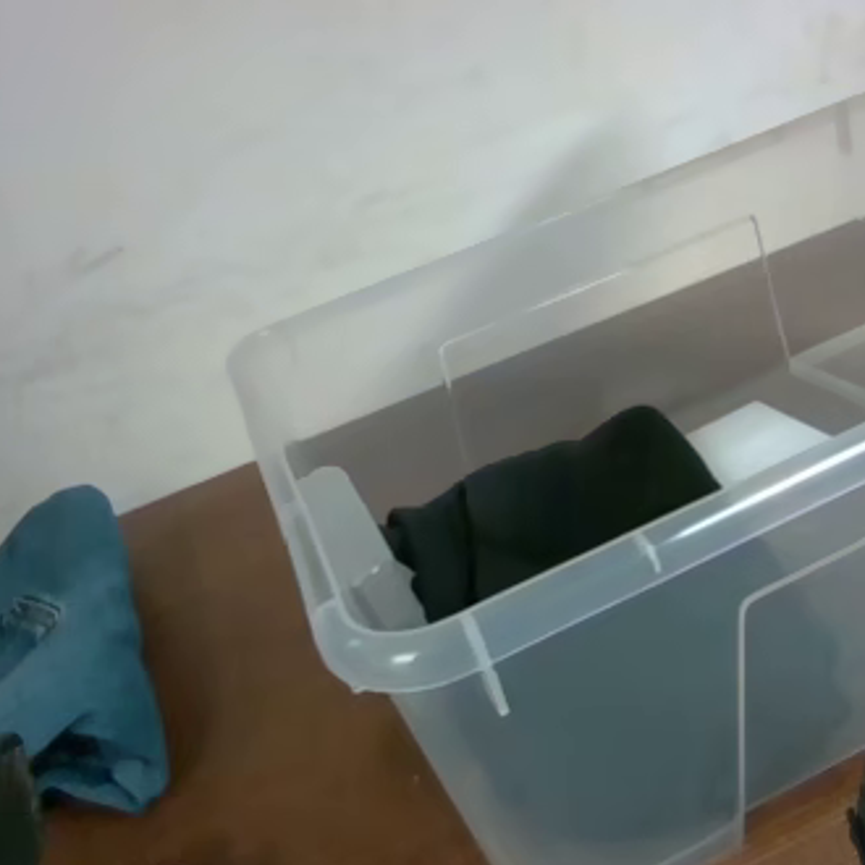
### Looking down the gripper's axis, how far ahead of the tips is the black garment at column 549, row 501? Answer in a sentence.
Along where the gripper points, the separation between its tips and the black garment at column 549, row 501 is 10.4 in.

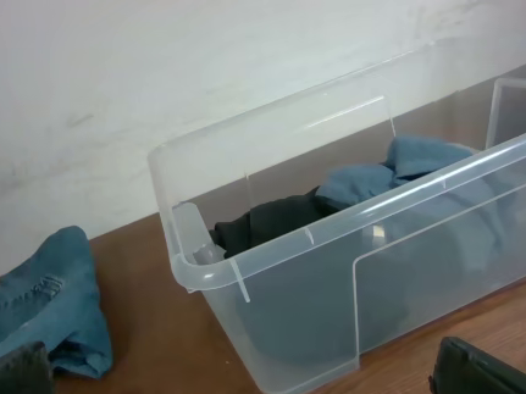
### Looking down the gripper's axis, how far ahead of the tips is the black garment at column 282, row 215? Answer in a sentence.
Along where the gripper points, the separation between its tips and the black garment at column 282, row 215 is 11.5 in.

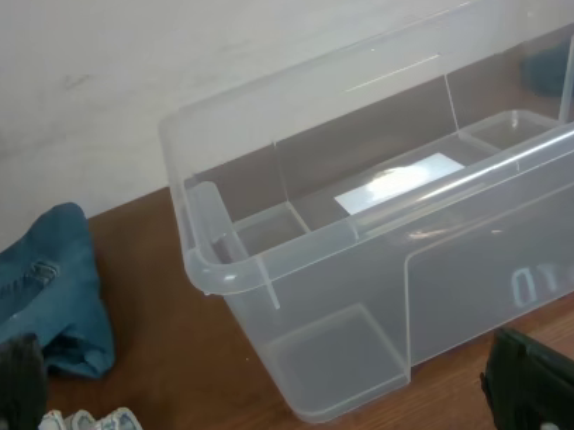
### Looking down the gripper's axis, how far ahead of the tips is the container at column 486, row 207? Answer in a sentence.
Along where the gripper points, the separation between its tips and the container at column 486, row 207 is 5.6 in.

